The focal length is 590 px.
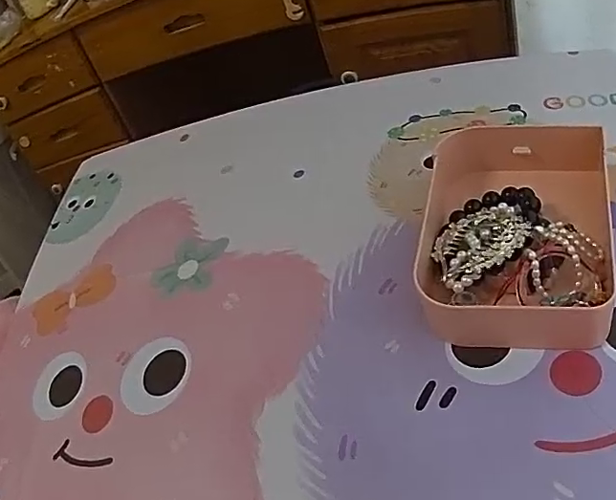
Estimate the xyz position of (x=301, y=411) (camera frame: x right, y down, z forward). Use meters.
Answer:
(-0.006, 0.111, 0.403)

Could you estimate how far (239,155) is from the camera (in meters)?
0.64

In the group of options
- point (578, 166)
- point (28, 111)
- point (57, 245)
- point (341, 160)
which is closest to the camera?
point (578, 166)

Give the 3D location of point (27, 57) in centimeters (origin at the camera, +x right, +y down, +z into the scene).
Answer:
(-67.3, -46.1, 122.1)

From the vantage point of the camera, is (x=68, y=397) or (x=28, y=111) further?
(x=28, y=111)

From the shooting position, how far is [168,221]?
608 mm

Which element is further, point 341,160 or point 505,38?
point 505,38

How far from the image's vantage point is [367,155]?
0.57m

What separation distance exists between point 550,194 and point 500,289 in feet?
0.38

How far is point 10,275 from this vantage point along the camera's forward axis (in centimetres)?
159.2

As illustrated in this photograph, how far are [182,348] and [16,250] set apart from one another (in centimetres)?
133.3

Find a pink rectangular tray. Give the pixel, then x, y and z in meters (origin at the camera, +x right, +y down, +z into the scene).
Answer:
[526, 330], at (0.139, 0.050, 0.356)

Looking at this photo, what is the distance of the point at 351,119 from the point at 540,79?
0.20 meters

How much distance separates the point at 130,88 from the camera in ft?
4.30

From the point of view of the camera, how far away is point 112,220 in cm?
65.2

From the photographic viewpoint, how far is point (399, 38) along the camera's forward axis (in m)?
1.08

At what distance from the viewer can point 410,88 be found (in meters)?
0.63

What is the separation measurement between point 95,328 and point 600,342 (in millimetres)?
442
